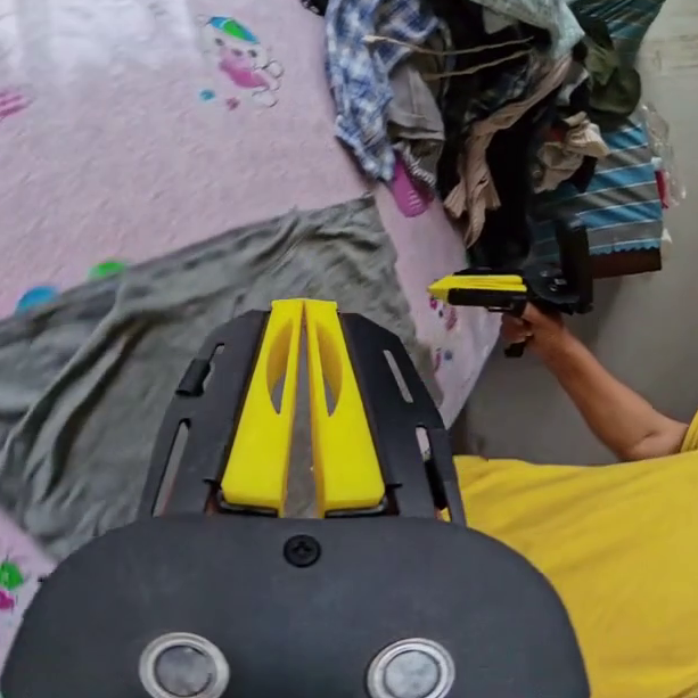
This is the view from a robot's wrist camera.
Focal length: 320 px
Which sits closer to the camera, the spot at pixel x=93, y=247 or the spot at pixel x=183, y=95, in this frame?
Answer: The spot at pixel x=93, y=247.
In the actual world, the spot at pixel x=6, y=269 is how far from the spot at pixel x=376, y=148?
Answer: 58.7 cm.
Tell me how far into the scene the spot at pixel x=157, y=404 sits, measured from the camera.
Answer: 26.5 cm.
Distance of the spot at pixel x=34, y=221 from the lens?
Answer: 17.5 cm.
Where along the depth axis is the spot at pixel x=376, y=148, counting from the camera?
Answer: 52.0 cm.
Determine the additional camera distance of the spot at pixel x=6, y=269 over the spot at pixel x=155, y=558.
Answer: 11.8 cm.
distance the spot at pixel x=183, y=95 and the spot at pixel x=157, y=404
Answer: 36.1 cm.
